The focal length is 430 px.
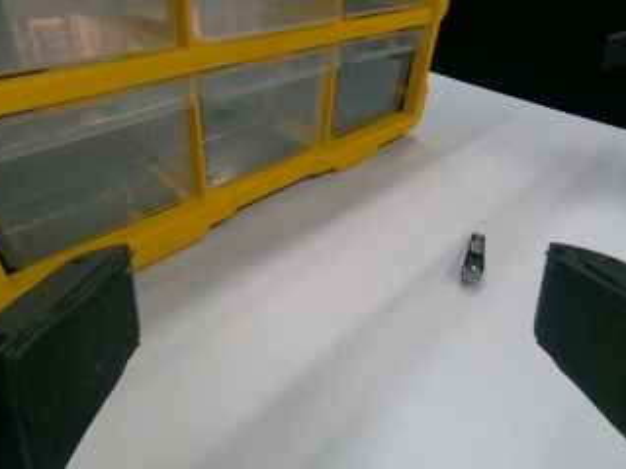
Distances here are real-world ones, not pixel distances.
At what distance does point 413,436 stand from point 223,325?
11.0cm

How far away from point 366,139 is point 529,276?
174 mm

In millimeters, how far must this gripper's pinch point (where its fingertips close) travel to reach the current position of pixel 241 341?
129

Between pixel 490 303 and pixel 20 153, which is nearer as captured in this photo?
pixel 20 153

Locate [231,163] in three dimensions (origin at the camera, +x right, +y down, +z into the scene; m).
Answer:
(-0.056, -0.049, 0.290)

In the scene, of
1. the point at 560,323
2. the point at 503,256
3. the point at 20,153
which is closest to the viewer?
the point at 560,323

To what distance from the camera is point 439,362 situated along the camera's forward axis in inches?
8.95

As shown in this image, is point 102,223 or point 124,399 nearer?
point 124,399

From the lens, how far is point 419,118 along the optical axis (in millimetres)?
432

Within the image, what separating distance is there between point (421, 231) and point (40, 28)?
0.256 metres

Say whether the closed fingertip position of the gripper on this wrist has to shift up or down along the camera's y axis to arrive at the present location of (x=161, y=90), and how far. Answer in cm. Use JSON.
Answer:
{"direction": "up", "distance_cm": 8.3}

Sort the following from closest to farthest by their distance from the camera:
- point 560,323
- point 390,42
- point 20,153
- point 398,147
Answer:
point 560,323
point 20,153
point 390,42
point 398,147

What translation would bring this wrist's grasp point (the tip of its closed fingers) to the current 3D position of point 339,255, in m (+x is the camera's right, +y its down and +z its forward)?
(0.014, 0.006, 0.173)

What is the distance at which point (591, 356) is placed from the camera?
0.080 metres

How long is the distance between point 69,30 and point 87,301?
0.163m

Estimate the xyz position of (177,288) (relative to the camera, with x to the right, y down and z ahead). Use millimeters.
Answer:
(-81, 32, 250)

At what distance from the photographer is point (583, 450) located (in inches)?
7.79

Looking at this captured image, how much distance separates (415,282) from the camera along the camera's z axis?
0.274m

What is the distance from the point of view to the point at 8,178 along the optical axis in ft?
0.628

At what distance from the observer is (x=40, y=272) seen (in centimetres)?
21.3

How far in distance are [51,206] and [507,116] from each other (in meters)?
0.475

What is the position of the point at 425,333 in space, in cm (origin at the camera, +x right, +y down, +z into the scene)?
(6.3, 5.6, 24.2)

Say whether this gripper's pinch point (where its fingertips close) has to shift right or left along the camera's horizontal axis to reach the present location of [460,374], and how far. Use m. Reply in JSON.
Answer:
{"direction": "right", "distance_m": 0.072}

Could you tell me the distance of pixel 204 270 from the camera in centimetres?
26.3

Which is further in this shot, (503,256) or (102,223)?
(503,256)

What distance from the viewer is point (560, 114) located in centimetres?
51.5

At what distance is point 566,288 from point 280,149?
0.260 m
